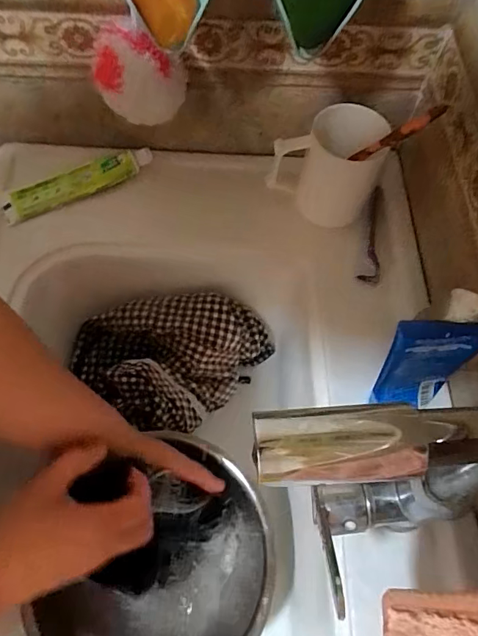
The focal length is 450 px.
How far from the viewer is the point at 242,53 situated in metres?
0.446

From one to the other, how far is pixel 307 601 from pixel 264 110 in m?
0.533

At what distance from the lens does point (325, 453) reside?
169 millimetres

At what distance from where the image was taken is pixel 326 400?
0.548 meters

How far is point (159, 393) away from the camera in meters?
0.480

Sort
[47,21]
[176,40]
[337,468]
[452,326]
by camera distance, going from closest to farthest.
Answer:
[337,468] → [452,326] → [176,40] → [47,21]

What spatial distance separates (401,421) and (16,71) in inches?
19.74

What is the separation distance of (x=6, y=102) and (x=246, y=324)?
36.0cm

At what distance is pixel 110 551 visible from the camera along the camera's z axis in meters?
0.334

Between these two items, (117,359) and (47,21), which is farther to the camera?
(117,359)

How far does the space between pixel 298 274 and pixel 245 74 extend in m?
0.213

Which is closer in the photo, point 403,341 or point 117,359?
point 403,341

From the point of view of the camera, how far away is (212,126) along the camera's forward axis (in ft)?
1.721

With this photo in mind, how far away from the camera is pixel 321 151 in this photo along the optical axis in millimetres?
436

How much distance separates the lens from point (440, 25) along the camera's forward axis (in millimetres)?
422

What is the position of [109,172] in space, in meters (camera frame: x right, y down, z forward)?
(-0.145, -0.163, 0.509)

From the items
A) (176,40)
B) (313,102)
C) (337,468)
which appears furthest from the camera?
(313,102)

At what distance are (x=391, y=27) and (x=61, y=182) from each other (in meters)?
0.367

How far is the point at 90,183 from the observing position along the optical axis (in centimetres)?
50.8

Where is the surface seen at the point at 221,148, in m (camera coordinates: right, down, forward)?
(-0.020, -0.203, 0.546)

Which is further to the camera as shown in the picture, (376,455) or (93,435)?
(93,435)

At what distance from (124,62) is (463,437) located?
0.382 metres

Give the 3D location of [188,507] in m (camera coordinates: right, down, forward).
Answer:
(-0.047, 0.179, 0.420)
